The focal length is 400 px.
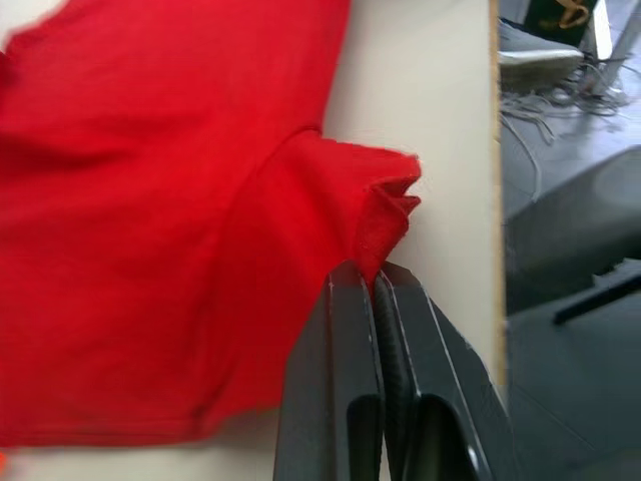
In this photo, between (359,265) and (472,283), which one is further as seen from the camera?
(472,283)

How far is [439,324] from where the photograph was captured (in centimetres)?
6.8

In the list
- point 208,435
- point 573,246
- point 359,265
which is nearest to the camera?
point 359,265

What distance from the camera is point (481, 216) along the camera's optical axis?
180mm

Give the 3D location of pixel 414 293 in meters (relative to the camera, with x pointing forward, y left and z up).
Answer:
(0.073, -0.017, -0.010)

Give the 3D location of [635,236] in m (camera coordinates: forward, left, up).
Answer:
(0.329, -0.268, 0.003)

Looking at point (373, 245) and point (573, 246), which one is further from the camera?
point (573, 246)

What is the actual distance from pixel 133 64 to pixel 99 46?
41mm

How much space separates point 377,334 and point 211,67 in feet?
0.748

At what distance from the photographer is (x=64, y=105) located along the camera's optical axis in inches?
9.51

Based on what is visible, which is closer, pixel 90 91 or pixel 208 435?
pixel 208 435

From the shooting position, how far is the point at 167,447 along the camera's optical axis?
0.141 metres

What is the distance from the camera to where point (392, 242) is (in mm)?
87

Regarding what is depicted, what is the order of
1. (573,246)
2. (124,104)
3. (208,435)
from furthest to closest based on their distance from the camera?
(573,246) > (124,104) > (208,435)

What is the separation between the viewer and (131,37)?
0.889 ft

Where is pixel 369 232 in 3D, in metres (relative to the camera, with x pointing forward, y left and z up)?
(0.086, -0.011, 0.002)

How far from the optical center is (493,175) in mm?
197

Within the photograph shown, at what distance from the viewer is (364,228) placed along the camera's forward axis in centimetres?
8.6

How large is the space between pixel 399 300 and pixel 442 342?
0.42 inches

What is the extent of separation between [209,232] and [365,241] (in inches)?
4.66

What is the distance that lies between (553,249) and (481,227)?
0.245 m

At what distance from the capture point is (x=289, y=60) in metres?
0.234
